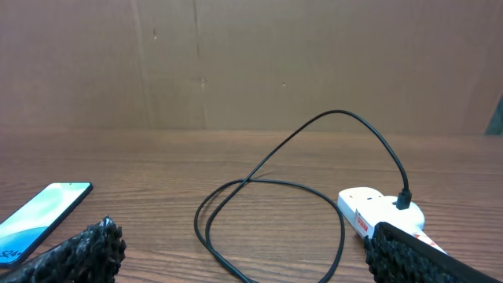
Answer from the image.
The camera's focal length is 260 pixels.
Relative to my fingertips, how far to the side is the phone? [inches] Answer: 11.8 in left.
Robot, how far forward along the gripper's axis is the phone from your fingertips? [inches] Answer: 7.6 in.
